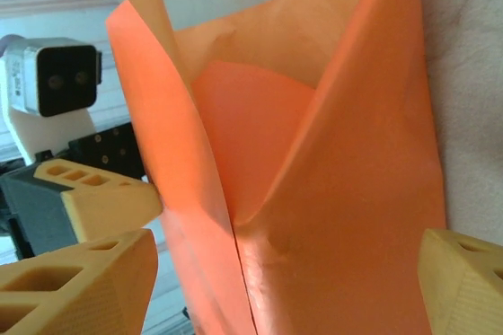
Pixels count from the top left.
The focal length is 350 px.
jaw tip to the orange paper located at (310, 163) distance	0.026 meters
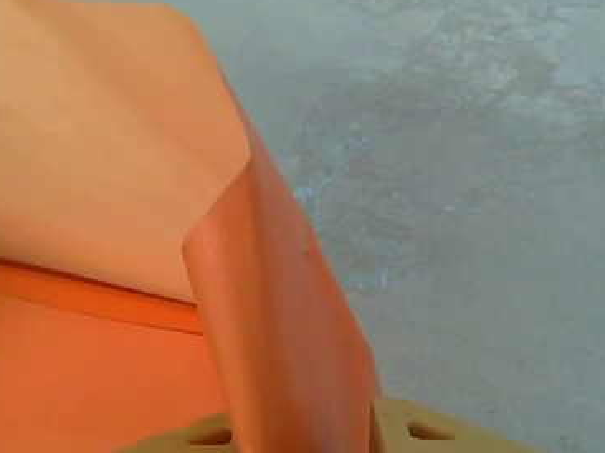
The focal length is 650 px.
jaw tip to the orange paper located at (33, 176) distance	0.073 meters
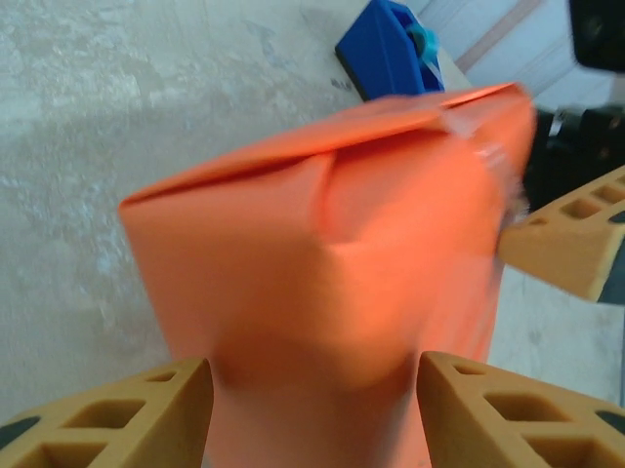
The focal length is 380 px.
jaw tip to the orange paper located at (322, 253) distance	0.043 meters
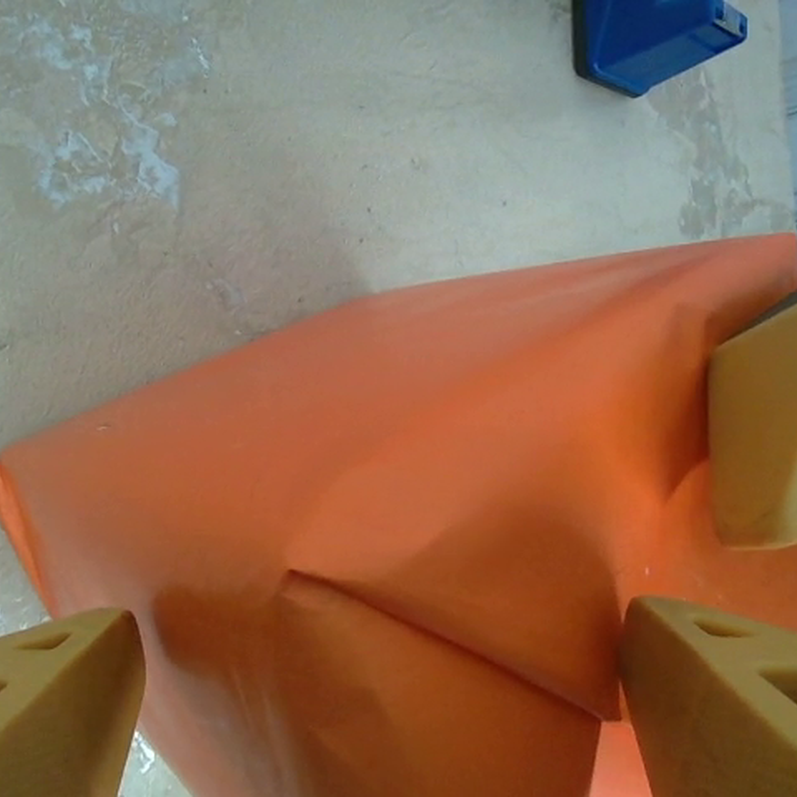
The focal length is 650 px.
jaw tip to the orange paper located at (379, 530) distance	0.029 meters
